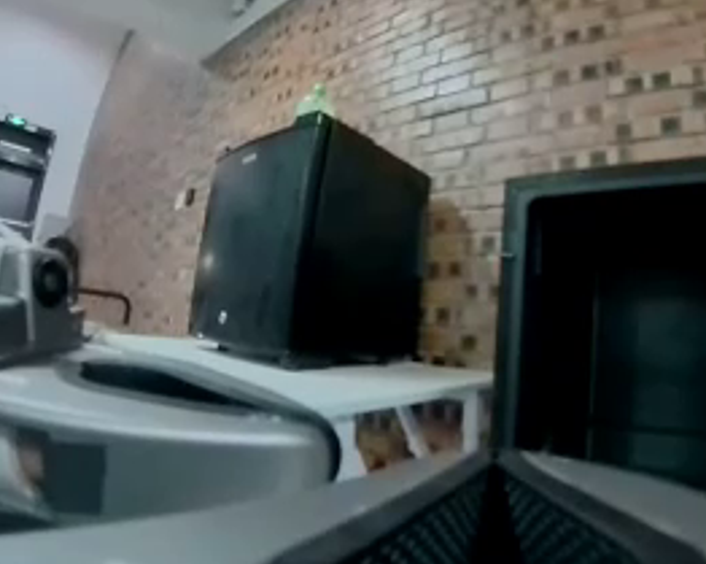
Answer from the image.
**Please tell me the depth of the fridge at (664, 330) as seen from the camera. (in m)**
Roughly 0.569 meters from the viewpoint.

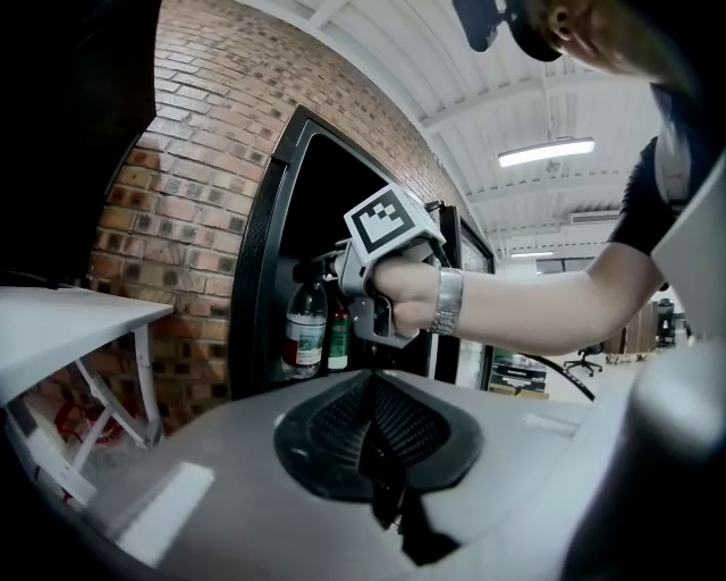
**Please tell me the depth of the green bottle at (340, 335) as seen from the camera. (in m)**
Roughly 0.308 meters from the viewpoint.

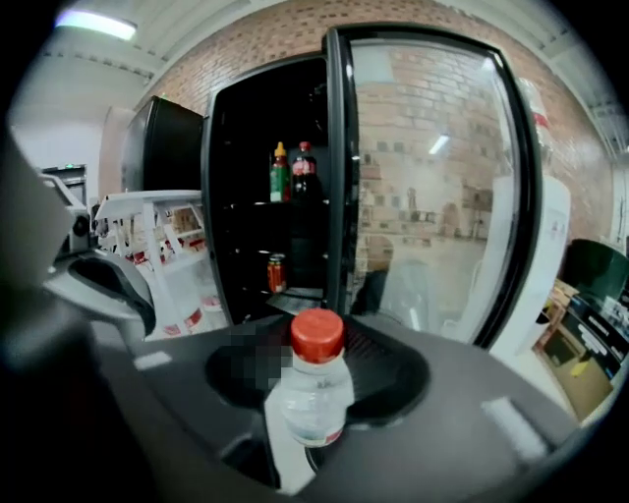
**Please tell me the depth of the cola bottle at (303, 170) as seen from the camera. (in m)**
Roughly 0.342 meters from the viewpoint.

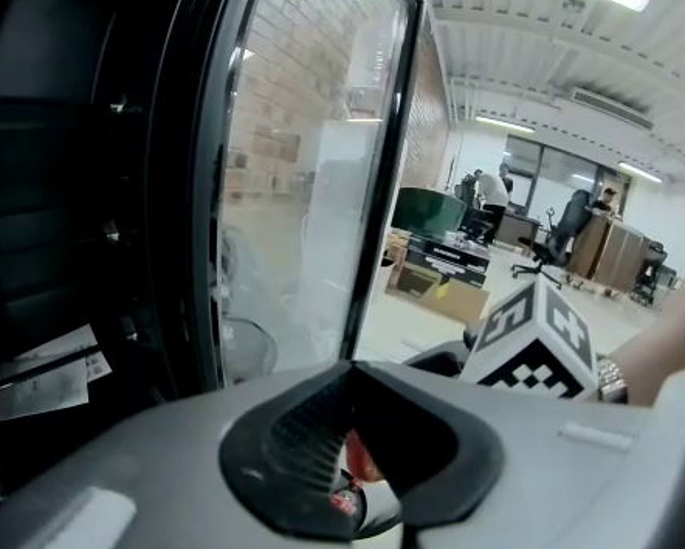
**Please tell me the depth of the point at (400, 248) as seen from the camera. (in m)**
Roughly 1.343 meters from the viewpoint.

